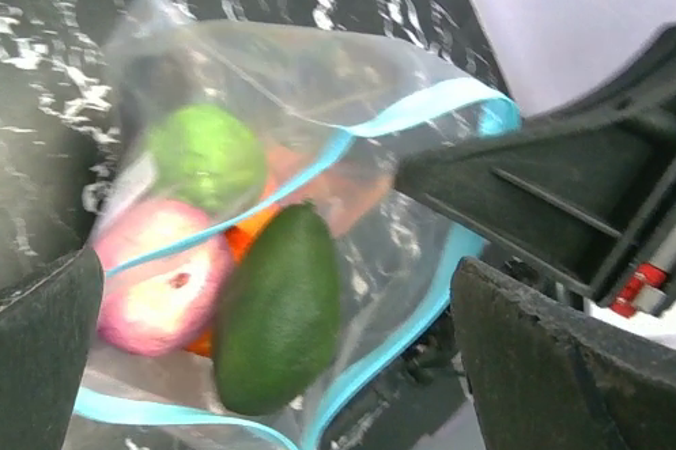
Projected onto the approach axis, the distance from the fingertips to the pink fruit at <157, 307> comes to 49 mm.
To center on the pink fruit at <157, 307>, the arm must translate left.
